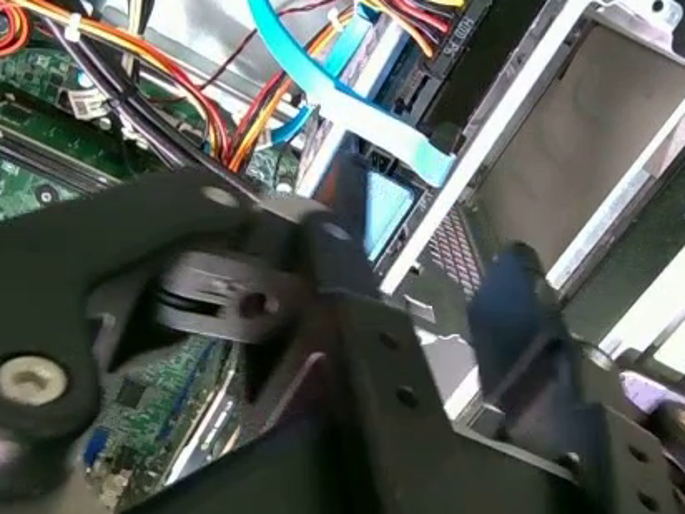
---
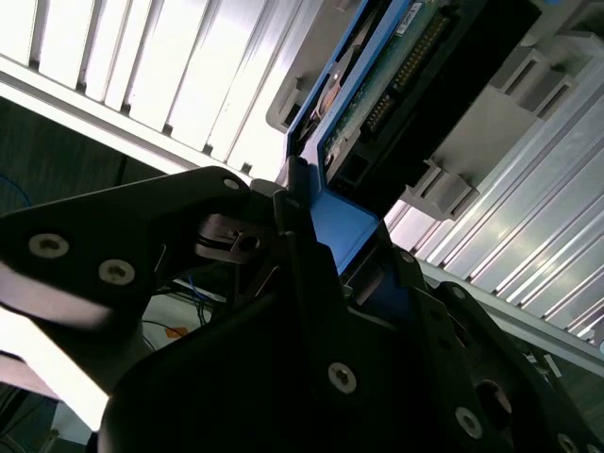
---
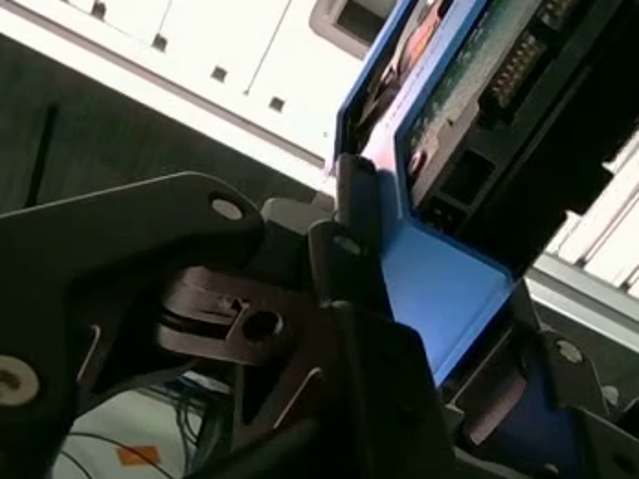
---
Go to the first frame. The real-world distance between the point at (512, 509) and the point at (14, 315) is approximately 6 centimetres.
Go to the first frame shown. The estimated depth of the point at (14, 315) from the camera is 7 centimetres.
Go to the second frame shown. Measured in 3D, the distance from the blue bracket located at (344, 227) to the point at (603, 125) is 34 centimetres.
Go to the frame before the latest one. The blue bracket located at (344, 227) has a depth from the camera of 13 centimetres.
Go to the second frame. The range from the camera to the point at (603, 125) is 33 centimetres.
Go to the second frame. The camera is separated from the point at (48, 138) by 120 centimetres.
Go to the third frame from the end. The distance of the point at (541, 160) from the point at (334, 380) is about 24 centimetres.
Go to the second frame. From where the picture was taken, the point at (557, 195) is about 37 centimetres away.
